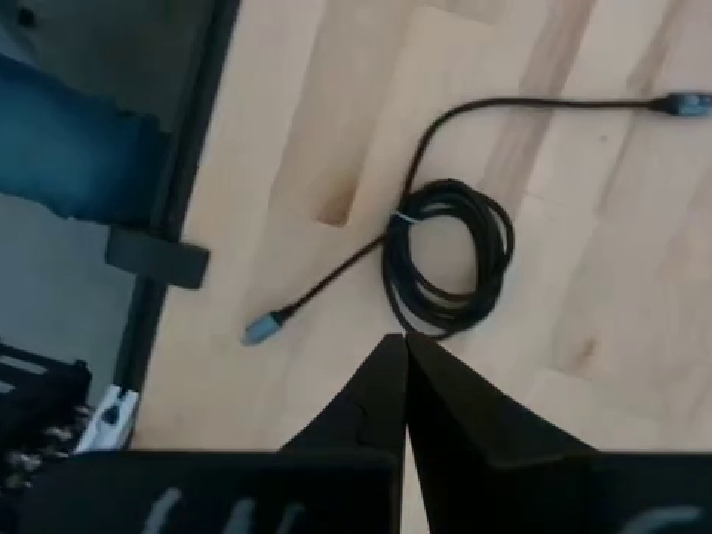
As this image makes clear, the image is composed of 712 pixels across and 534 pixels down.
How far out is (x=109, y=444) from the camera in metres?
0.291

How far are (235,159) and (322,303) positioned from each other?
10.0 cm

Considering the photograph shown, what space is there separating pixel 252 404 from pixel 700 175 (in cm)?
30.3

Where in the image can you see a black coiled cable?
(450, 260)

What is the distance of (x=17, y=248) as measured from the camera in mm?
933

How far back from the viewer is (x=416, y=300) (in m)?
0.281

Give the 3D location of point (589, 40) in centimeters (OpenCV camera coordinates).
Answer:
(13.0, -12.6, 26.6)

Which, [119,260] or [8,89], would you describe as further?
[8,89]

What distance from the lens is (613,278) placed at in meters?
0.289

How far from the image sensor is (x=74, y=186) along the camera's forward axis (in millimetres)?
447

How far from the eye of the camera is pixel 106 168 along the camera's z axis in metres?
0.444

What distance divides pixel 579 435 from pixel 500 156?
0.605ft

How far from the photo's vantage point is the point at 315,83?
274 millimetres

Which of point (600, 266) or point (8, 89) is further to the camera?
point (8, 89)

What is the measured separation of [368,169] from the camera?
28.2cm

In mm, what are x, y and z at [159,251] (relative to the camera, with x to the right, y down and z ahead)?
(-117, -9, 285)

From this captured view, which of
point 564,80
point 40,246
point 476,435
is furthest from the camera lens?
point 40,246

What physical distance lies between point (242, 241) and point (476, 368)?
16.5cm
